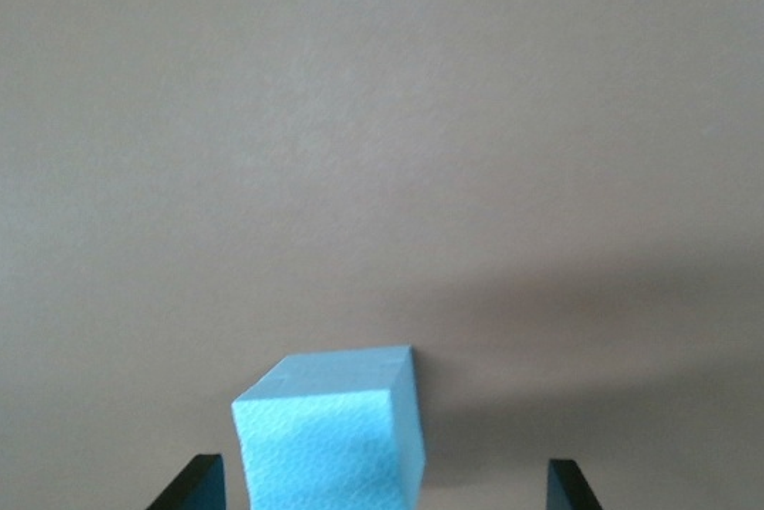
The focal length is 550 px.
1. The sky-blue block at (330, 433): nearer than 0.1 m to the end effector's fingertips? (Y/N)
Y
